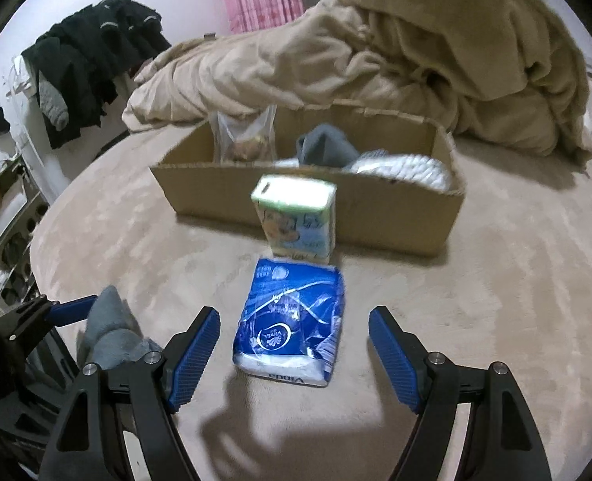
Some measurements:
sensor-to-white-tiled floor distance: not in the image
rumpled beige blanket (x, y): x=376, y=58
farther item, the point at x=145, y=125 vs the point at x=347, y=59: the point at x=145, y=125
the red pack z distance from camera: can't see any red pack
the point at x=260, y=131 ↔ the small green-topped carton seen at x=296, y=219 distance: 0.13 m
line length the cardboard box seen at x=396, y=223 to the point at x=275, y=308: 0.10 m
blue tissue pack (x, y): x=292, y=325
